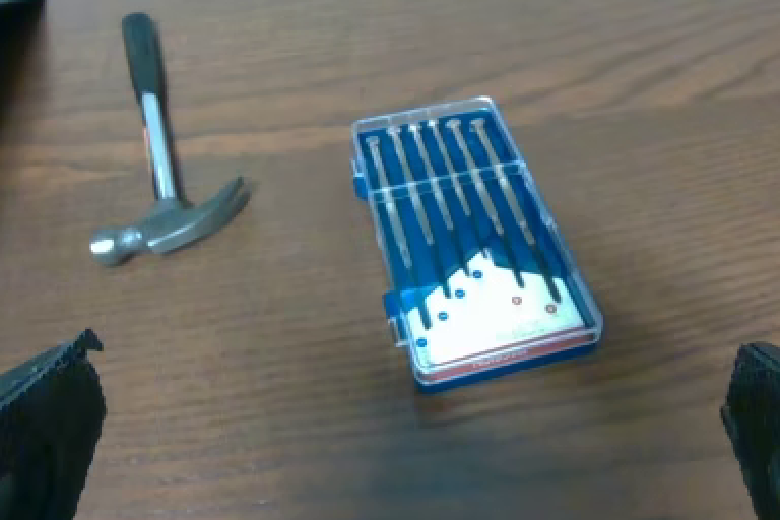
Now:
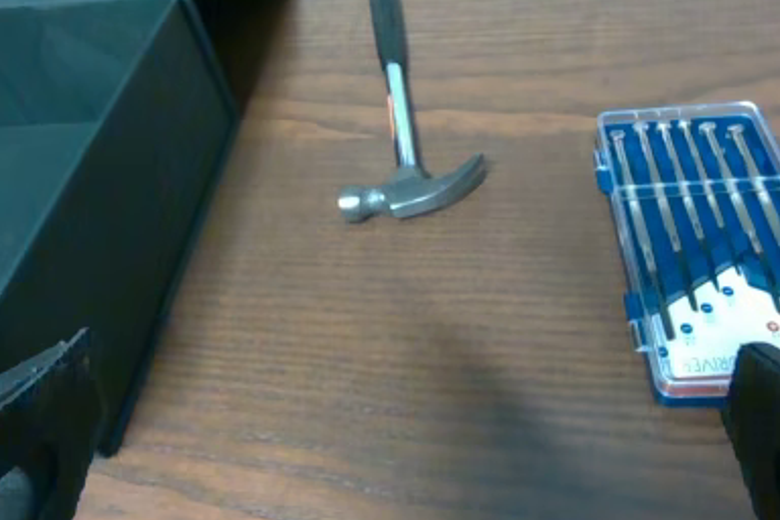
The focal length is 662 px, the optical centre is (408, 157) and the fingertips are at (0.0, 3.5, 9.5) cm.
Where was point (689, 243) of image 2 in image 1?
[440, 235]
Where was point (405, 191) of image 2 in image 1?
[163, 226]
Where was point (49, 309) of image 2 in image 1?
out of view
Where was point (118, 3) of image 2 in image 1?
out of view
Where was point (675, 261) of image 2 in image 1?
[428, 254]
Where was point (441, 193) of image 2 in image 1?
[202, 222]
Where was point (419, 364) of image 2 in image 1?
[188, 401]
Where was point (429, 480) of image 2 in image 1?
out of view
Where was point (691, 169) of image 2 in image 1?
[440, 165]
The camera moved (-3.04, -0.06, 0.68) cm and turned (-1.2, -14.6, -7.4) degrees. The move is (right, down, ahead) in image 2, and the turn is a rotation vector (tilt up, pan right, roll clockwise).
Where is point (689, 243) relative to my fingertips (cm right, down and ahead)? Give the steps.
Match in image 1: (440, 235)
Lens distortion: small
Without the rotation = (440, 235) rotated by (1.2, 14.6, 7.4) degrees = (604, 239)
Parallax in x = 604 - 689 = -85 px
Pixels from centre = 604 - 408 = 196 px
Depth = (focal length * move right - pixels from centre * move ahead) / parallax = (662 * (-3.04) - 196 * 0.68) / (-85) = (-2012.48 - 133.28) / (-85) = -2145.76 / (-85) = 25.2 cm
Right of the camera = (x - centre x) * depth / focal length = (689 - 408) * 25.2 / 662 = 10.7 cm
Down from the camera = (y - centre y) * depth / focal length = (243 - 157) * 25.2 / 662 = 3.3 cm
Offset = (right, down, depth) - fingertips = (10.7, 3.3, 25.2) - (0.0, 3.5, 9.5) = (10.7, -0.2, 15.7) cm
Would closing now pinch that exact spot? no
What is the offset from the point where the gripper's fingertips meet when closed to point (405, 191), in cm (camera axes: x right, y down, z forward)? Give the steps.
Match in image 1: (163, 226)
Lens distortion: small
Without the rotation = (163, 226) rotated by (1.2, 14.6, 7.4) degrees = (336, 189)
Parallax in x = 336 - 405 = -69 px
Pixels from centre = 336 - 408 = -72 px
Depth = (focal length * move right - pixels from centre * move ahead) / parallax = (662 * (-3.04) - (-72) * 0.68) / (-69) = (-2012.48 - (-48.96)) / (-69) = -1963.52 / (-69) = 28.5 cm
Right of the camera = (x - centre x) * depth / focal length = (405 - 408) * 28.5 / 662 = -0.1 cm
Down from the camera = (y - centre y) * depth / focal length = (191 - 157) * 28.5 / 662 = 1.5 cm
Offset = (right, down, depth) - fingertips = (-0.1, 1.5, 28.5) - (0.0, 3.5, 9.5) = (-0.1, -2.0, 19.0) cm
Would closing now pinch that exact spot? no
